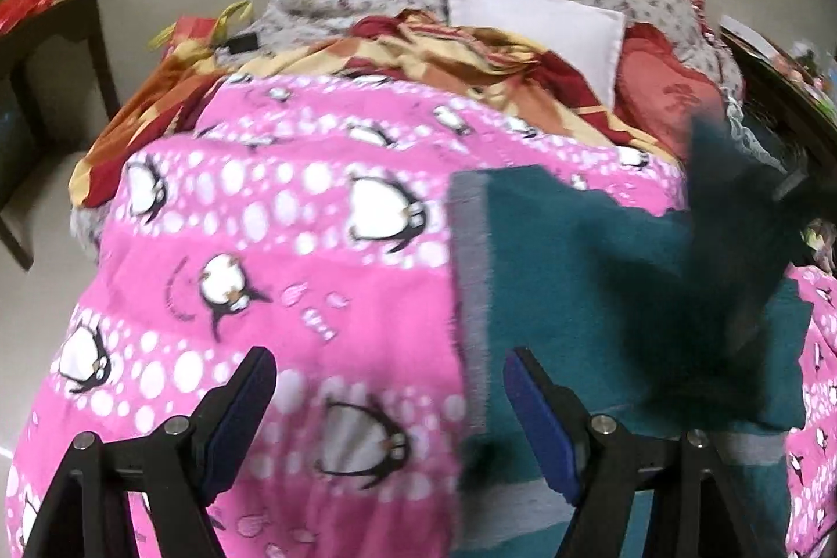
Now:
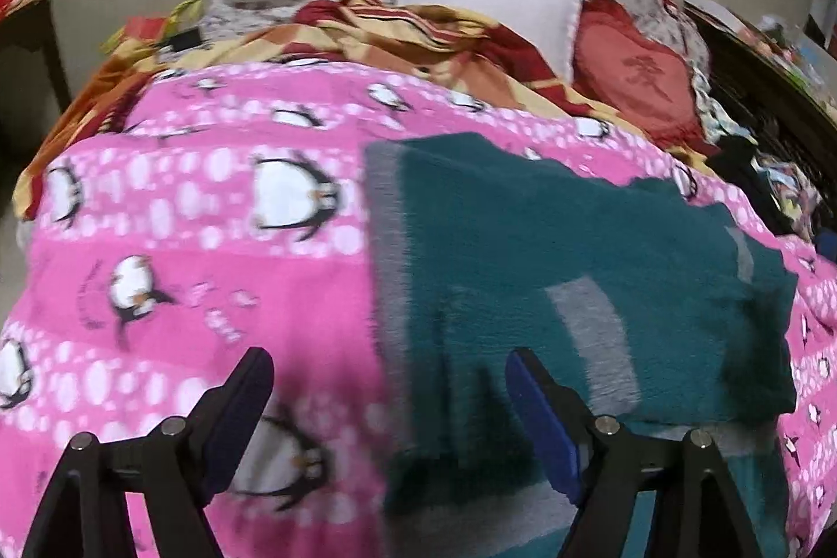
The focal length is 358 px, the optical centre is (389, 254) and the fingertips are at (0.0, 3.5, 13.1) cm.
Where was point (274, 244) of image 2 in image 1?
[366, 253]
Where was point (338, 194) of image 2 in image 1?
[426, 214]
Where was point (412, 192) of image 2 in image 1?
[494, 217]
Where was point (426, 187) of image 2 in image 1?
[507, 214]
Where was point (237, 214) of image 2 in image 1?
[332, 224]
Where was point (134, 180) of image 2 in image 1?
[226, 184]
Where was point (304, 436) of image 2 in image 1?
[390, 423]
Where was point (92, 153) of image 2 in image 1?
[177, 153]
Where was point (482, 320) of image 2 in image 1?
[547, 327]
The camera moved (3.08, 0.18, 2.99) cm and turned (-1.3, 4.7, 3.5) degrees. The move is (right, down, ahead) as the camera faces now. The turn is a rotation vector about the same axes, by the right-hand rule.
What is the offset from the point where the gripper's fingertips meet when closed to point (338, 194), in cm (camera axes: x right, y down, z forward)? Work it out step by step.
In image 1: (426, 214)
Lens distortion: small
Corrected for the turn = (426, 214) rotated by (1.3, -4.7, -3.5) degrees = (394, 205)
Disparity in x = 394 - 338 = 56 px
Pixels from centre = 394 - 389 = 5 px
Depth = (focal length * move right - pixels from centre * move ahead) / disparity = (358 * 3.08 - 5 * 2.99) / 56 = (1102.64 - 14.95) / 56 = 1087.69 / 56 = 19.4 cm
Right of the camera = (x - centre x) * depth / focal length = (338 - 389) * 19.4 / 358 = -2.8 cm
Down from the camera = (y - centre y) * depth / focal length = (194 - 254) * 19.4 / 358 = -3.3 cm
From the fingertips = (right, down, depth) - fingertips = (-2.8, -3.3, 19.4) - (0.0, 3.5, 13.1) = (-2.8, -6.8, 6.3) cm
Would closing now pinch that exact spot? no
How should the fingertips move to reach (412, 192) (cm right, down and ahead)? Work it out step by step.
In image 1: (494, 217)
Lens distortion: too large to triangulate
Estimated depth ≈ 17.0 cm
Right of the camera = (x - centre x) * depth / focal length = (412 - 389) * 17.0 / 358 = 1.1 cm
Down from the camera = (y - centre y) * depth / focal length = (192 - 254) * 17.0 / 358 = -2.9 cm
From the fingertips = (right, down, depth) - fingertips = (1.1, -2.9, 17.0) - (0.0, 3.5, 13.1) = (1.1, -6.4, 3.9) cm
Would closing now pinch that exact spot? no
